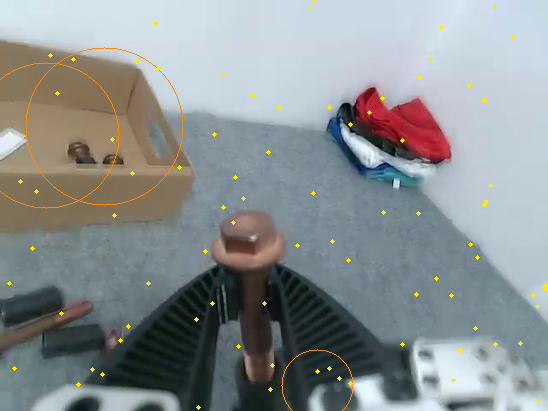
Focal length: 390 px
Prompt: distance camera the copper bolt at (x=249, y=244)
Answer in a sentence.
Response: The copper bolt at (x=249, y=244) has a depth from the camera of 11.7 cm.

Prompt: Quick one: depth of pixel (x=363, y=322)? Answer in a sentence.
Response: The distance between the lens and pixel (x=363, y=322) is 40.6 cm.

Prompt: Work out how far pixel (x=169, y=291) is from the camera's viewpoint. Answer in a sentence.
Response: Pixel (x=169, y=291) lies at roughly 32.9 cm from the camera.

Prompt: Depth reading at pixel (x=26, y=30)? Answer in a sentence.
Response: The picture puts pixel (x=26, y=30) at a depth of 39.0 cm.

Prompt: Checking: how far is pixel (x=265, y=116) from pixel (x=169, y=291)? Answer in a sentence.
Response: Pixel (x=265, y=116) and pixel (x=169, y=291) sit about 38.5 cm from each other.

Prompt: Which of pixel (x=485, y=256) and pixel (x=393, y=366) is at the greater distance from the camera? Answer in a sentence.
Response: In this photo, of pixel (x=485, y=256) and pixel (x=393, y=366), the more distant one is pixel (x=485, y=256).

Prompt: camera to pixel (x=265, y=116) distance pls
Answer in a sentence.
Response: The range from the camera to pixel (x=265, y=116) is 63.7 cm.

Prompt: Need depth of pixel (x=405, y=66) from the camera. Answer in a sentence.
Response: Looking through the camera, pixel (x=405, y=66) is about 70.9 cm away.

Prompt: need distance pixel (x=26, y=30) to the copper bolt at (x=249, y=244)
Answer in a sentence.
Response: The copper bolt at (x=249, y=244) lies at a distance from pixel (x=26, y=30) of about 41.1 cm.

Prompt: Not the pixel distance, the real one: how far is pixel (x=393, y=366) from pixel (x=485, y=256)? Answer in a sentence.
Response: The distance separating pixel (x=393, y=366) and pixel (x=485, y=256) is roughly 65.7 cm.

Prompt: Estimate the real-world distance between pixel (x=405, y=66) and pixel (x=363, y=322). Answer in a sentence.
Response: The vector from pixel (x=405, y=66) to pixel (x=363, y=322) has a length of 50.6 cm.

